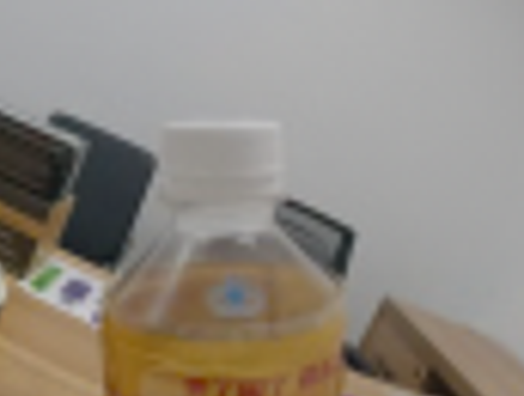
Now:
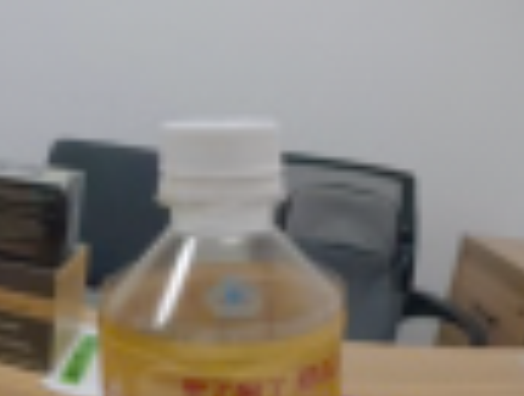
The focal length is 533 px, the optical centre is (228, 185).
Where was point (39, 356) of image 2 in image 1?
[20, 264]
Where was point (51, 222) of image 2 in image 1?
[58, 170]
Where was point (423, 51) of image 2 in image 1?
[398, 128]
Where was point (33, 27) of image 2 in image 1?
[63, 7]
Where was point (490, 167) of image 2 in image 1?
[430, 247]
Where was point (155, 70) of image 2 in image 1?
[158, 77]
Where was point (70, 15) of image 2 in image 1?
[98, 7]
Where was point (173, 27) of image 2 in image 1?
[185, 45]
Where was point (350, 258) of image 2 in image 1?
hidden
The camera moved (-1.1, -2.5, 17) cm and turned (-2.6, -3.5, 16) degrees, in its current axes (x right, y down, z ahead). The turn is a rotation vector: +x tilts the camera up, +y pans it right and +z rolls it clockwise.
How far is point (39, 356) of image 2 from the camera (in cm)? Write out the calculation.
Same point in image 1: (20, 264)
Lens distortion: too large to triangulate
Depth by eye ≈ 42.4 cm
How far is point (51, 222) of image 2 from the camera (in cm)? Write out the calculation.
Same point in image 1: (58, 170)
Lens distortion: too large to triangulate
Depth by eye ≈ 41.1 cm
